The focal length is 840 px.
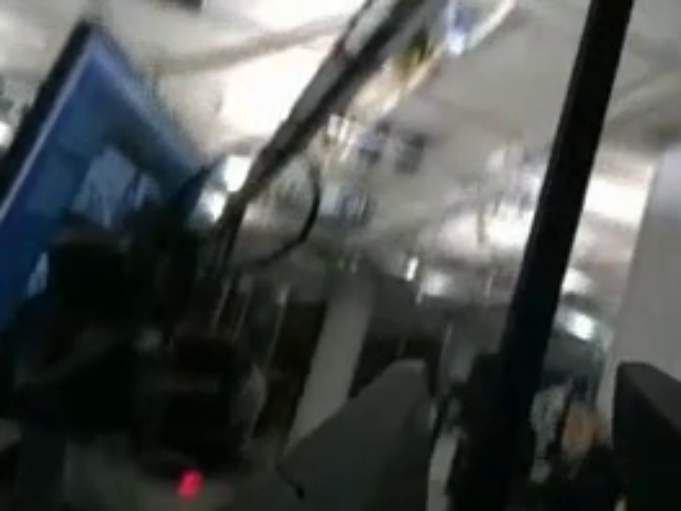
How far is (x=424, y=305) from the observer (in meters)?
4.163

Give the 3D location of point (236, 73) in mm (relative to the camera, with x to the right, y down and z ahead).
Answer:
(-487, -878, 4118)

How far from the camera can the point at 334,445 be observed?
0.265 ft

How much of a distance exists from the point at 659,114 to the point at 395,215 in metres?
1.425

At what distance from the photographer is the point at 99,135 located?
1149 mm

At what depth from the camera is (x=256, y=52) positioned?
12.848 feet

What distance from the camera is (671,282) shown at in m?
3.126

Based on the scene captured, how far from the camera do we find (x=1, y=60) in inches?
177.08

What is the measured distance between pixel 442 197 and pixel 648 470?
4.151 meters

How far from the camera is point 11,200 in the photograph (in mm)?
1037

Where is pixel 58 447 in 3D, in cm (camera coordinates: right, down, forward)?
(-14.4, 9.9, 45.4)

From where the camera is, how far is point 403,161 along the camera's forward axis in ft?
13.576

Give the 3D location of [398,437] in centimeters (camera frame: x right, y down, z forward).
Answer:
(0.6, 1.8, 8.2)

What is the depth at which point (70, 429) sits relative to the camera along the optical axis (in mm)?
459

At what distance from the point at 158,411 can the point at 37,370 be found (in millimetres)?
67
